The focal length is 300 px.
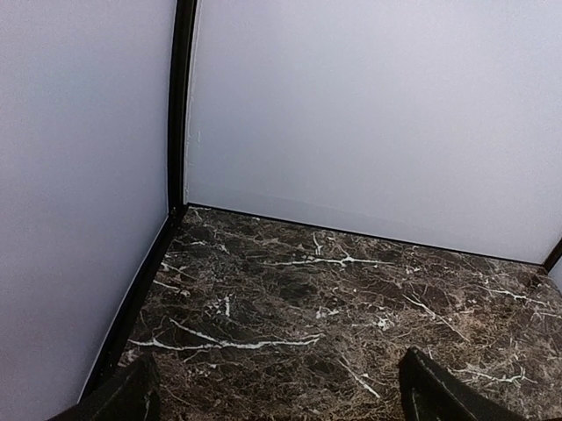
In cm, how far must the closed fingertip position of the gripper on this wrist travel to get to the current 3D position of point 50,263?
28.3

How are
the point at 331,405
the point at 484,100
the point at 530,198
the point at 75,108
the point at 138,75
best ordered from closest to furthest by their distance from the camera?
the point at 75,108
the point at 331,405
the point at 138,75
the point at 484,100
the point at 530,198

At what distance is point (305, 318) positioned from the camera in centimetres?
46.2

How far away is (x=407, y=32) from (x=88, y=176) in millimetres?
571

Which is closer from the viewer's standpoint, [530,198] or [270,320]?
[270,320]

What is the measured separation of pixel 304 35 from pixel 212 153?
30.4cm

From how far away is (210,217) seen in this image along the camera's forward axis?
2.077ft

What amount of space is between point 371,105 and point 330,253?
0.307 metres

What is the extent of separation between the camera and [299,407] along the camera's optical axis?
336 mm

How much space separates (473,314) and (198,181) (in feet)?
2.195

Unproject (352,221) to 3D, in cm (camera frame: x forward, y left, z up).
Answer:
(68.8, -18.4, -2.2)

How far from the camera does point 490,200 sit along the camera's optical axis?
63.0 centimetres

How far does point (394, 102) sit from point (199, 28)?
39.8cm

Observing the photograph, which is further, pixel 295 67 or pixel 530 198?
pixel 530 198

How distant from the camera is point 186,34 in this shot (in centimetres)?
46.0

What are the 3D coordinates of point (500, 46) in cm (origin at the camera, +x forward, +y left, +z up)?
(43.2, -46.7, 34.2)

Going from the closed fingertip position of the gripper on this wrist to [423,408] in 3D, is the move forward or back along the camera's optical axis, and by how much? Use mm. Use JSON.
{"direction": "back", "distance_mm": 18}

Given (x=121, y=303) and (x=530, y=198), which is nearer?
(x=121, y=303)

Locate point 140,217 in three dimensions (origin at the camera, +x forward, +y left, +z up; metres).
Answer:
(0.507, 0.241, -0.011)

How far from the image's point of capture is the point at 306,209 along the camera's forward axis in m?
0.677

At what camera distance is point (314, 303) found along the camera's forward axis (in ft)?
1.610

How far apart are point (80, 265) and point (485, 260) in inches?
35.26

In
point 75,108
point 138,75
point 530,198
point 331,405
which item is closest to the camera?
point 75,108

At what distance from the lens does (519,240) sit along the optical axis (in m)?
0.691

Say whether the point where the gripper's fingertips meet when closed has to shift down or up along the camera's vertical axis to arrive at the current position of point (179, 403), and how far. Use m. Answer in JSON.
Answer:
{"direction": "down", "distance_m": 0.186}

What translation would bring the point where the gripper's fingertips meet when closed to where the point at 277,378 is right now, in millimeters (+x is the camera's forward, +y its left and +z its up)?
(277, -2, -174)

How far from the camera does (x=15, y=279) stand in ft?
0.634
